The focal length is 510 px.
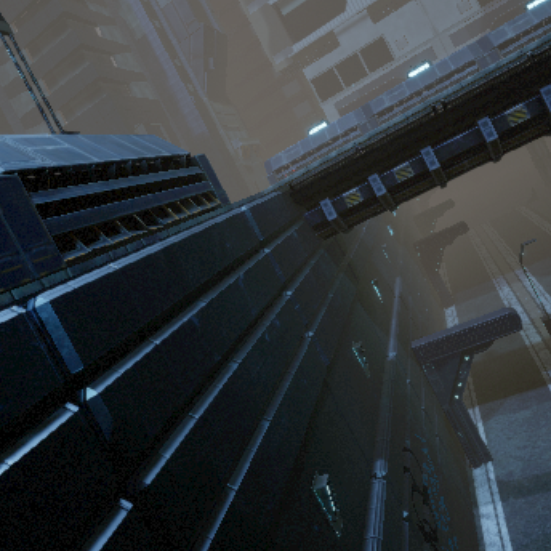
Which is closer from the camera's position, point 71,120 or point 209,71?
point 71,120

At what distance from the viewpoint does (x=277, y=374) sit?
26.6 feet

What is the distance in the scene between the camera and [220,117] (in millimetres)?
50099

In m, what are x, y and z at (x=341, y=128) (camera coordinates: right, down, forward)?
(3.35, -7.71, 26.71)

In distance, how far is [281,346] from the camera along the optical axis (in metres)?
8.67

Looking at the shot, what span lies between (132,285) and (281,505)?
143 inches

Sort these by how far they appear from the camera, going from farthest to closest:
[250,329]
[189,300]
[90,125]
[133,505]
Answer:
[90,125] > [250,329] > [189,300] > [133,505]

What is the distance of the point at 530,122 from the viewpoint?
468 inches

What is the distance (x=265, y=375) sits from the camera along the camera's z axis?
303 inches

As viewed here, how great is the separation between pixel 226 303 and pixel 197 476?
2743mm

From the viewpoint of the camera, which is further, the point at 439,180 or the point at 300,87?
the point at 300,87

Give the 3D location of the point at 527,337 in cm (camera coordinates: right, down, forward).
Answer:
(1236, 296, 2687)

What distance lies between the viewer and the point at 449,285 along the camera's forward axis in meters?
40.5

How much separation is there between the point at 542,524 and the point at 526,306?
16.7 m

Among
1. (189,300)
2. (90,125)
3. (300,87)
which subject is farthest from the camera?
(300,87)

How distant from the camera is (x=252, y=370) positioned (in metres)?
7.39

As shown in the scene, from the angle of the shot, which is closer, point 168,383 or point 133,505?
point 133,505

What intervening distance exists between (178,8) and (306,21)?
12665mm

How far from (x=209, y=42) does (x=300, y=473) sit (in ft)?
158

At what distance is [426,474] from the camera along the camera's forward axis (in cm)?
1346

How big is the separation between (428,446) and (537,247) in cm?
2913

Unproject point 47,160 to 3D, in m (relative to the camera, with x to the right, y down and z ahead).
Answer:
(-2.87, -1.44, 6.12)

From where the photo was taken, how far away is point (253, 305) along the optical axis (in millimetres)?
8384
